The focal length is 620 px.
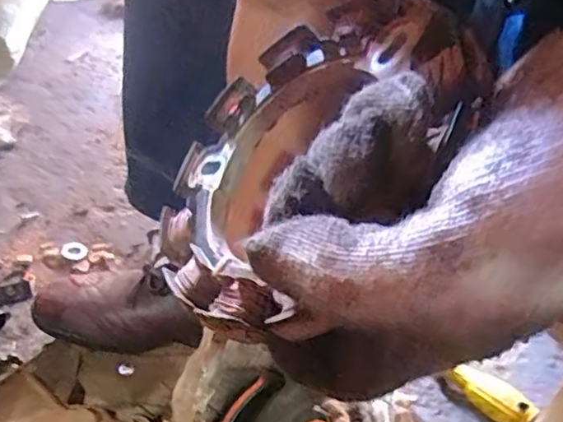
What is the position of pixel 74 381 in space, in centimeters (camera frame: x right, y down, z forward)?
(-16.8, 13.8, 47.3)

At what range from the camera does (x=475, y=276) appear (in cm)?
14.0

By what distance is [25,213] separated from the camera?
31.30 inches

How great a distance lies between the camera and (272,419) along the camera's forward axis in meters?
0.405

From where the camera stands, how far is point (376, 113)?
17.7cm

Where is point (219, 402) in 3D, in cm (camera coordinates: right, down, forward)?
(-4.1, 12.7, 39.2)

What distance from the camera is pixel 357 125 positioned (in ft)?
0.586

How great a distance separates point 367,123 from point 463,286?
2.20 inches

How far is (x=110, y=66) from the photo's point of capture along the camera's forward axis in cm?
106.1

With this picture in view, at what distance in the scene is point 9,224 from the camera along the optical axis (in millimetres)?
776

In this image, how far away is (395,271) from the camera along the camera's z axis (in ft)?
0.480

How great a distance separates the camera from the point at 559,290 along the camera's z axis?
0.143 meters

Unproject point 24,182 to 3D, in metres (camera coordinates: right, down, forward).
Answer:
(-0.362, -0.038, 0.851)

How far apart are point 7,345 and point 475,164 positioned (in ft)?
2.020

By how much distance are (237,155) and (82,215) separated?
60.1 centimetres
